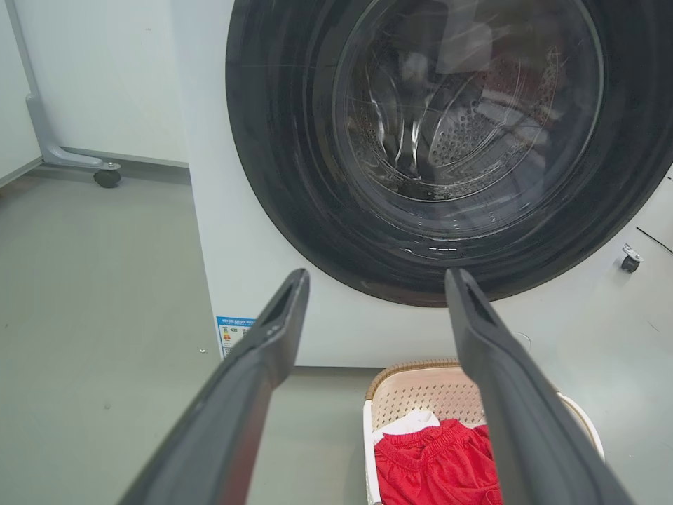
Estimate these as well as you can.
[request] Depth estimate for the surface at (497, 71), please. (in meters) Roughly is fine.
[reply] 0.38 meters
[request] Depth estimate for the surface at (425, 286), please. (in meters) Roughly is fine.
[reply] 0.46 meters
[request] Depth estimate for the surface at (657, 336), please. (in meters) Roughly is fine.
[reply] 0.80 meters
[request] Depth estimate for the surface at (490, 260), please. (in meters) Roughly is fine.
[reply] 0.45 meters
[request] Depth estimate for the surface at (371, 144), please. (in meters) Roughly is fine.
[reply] 0.40 meters
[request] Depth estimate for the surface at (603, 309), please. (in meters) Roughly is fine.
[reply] 0.88 meters
